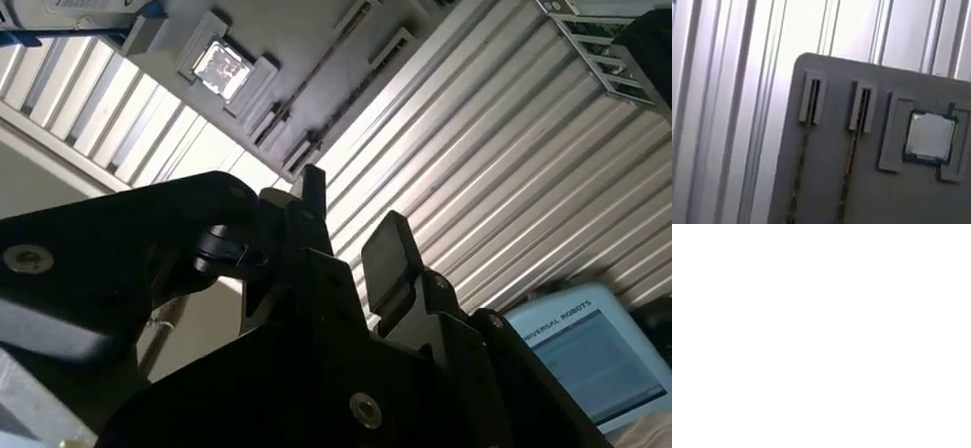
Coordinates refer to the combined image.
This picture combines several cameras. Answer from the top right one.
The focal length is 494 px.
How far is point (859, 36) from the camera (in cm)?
36.7
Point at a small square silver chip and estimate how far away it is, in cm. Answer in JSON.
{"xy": [933, 136], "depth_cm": 35.7}
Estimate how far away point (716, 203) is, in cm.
37.7
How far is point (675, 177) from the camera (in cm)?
37.5
